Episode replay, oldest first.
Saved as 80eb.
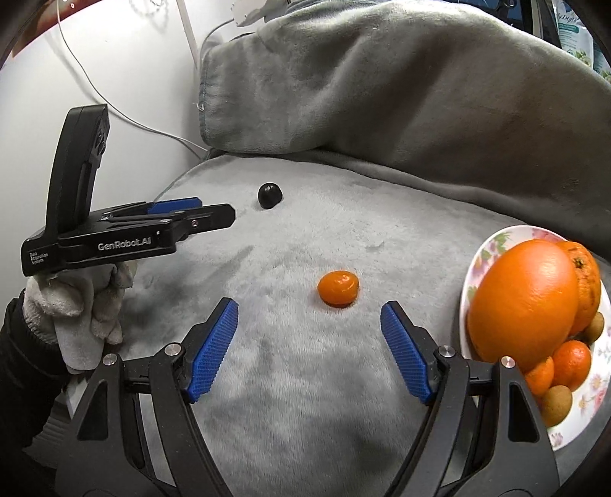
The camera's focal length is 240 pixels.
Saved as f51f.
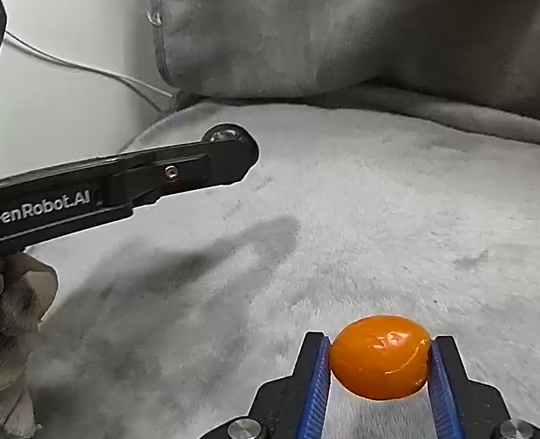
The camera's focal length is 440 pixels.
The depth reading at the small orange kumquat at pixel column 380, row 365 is 10.6cm.
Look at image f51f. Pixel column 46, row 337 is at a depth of 25.8cm.
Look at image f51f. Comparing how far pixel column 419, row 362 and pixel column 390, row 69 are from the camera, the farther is pixel column 390, row 69.
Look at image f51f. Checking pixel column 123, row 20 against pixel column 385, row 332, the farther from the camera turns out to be pixel column 123, row 20.
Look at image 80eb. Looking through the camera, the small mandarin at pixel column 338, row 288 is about 15.5cm away.
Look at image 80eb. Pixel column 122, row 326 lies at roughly 17.1cm from the camera.
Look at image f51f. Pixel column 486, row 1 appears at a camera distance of 19.5cm.
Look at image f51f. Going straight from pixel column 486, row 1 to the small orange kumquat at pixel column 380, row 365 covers 20.2cm.
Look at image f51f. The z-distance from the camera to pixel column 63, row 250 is 33.1cm.
